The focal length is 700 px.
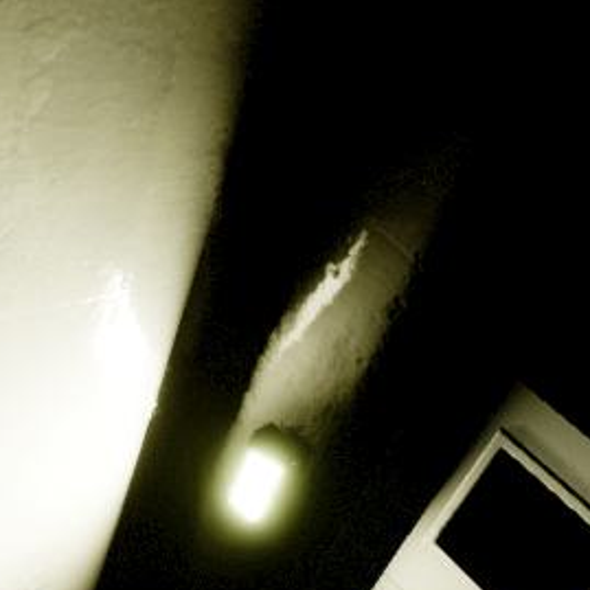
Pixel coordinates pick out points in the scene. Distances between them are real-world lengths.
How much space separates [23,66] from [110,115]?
32 centimetres

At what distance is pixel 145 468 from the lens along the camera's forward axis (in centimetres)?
407

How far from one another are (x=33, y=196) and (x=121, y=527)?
2.49 metres

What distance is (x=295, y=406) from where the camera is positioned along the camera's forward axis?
11.7 feet

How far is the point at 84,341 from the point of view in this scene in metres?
3.07

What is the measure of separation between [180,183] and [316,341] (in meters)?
0.97

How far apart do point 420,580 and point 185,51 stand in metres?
2.58

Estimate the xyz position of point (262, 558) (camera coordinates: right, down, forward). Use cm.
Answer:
(-16, 151, 404)

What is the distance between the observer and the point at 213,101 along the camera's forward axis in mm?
2701

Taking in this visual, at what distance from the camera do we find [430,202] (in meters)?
2.76

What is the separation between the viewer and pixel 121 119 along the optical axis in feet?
8.21

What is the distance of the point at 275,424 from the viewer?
12.2 ft

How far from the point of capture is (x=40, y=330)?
9.44 ft

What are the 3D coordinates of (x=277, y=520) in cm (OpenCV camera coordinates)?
(-7, 124, 387)

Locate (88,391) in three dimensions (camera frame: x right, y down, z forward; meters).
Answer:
(-0.84, 0.43, 3.30)

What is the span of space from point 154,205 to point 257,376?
120 cm

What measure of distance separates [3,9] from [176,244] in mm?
1159

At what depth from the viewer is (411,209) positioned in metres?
2.83
